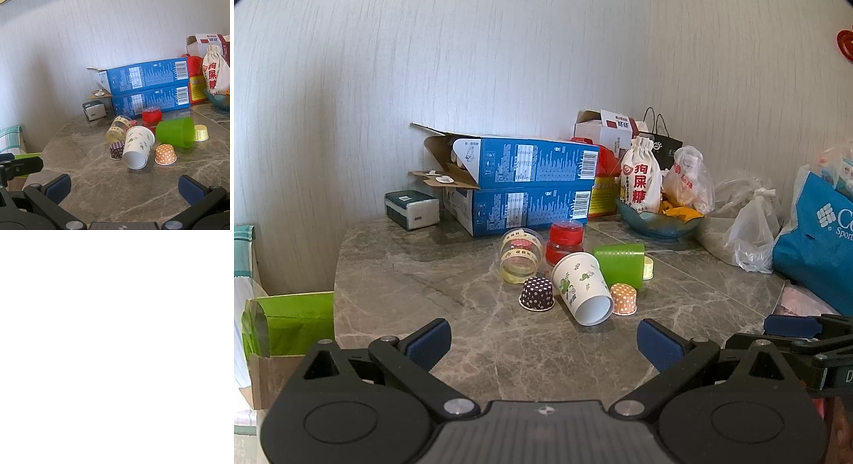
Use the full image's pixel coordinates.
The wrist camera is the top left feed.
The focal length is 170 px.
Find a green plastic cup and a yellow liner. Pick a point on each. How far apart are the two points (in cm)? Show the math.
Green plastic cup: pixel (176, 132), depth ≈ 36.9 cm
Yellow liner: pixel (201, 133), depth ≈ 39.6 cm
Offset across the image ≈ 7.8 cm
Depth offset = 39.6 − 36.9 = 2.7 cm
Straight-line distance = √(offset across the image² + depth offset²) = √(7.8² + 2.7²) = 8.3 cm
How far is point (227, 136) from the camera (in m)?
0.382
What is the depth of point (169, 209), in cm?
24.0
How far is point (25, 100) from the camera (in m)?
0.803
